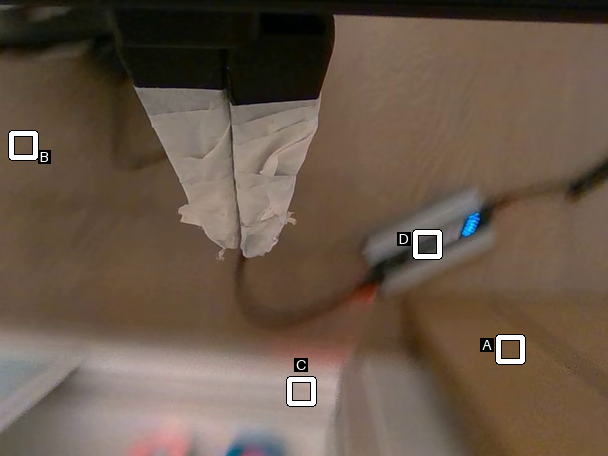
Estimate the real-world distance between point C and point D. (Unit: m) It comes to 0.369 m.
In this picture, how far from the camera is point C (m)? The camera is 0.798 m from point C.
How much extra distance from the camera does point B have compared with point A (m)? Point B is farther by 0.229 m.
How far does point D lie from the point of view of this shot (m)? That's 0.761 m.
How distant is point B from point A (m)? roughly 0.952 m
